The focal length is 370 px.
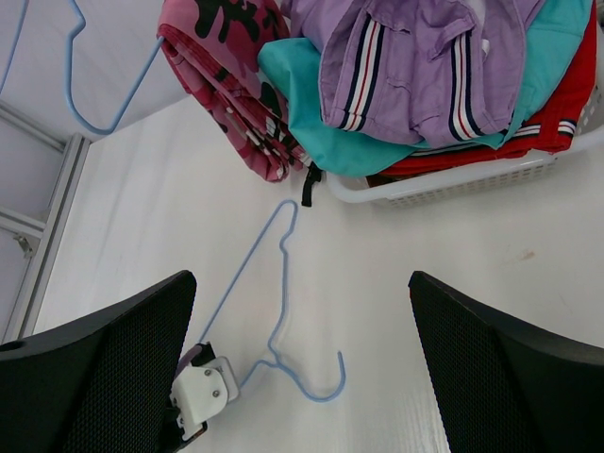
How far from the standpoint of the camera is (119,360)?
0.296 ft

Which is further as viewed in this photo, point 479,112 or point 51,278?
point 51,278

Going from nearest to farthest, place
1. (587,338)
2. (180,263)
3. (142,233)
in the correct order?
(587,338) → (180,263) → (142,233)

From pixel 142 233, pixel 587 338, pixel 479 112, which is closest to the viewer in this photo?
pixel 479 112

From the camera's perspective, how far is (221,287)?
0.55 metres

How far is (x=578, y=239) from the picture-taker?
1.158 ft

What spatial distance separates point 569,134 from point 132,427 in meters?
0.32

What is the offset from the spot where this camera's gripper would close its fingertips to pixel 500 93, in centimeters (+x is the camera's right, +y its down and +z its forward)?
(14.0, -11.4, 11.2)

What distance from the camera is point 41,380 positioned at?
6.5 centimetres

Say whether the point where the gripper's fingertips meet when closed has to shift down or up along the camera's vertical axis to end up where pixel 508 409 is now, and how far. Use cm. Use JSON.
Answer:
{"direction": "down", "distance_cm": 2.1}

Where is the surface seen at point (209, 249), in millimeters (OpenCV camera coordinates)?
(-154, 33, 592)

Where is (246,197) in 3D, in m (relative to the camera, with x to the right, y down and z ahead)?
(-0.096, -0.051, 0.600)

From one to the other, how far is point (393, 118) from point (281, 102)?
179mm

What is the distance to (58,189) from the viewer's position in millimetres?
884

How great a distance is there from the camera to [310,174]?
1.754 ft

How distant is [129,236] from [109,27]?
40.7 cm

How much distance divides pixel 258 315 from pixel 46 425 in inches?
17.13

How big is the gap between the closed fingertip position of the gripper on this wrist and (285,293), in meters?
0.35

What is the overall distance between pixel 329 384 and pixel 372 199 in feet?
0.69

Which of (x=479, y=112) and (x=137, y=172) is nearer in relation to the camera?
(x=479, y=112)

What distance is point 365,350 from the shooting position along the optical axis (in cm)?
40.8

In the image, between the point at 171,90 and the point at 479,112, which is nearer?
the point at 479,112

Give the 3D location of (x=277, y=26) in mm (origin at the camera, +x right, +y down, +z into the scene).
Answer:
(-37, -261, 472)

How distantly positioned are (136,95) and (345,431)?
83.6 centimetres

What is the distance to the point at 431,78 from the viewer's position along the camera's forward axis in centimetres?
30.2

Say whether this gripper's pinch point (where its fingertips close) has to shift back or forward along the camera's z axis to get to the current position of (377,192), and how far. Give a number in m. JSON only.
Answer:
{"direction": "forward", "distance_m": 0.212}

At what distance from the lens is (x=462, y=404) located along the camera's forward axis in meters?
0.10
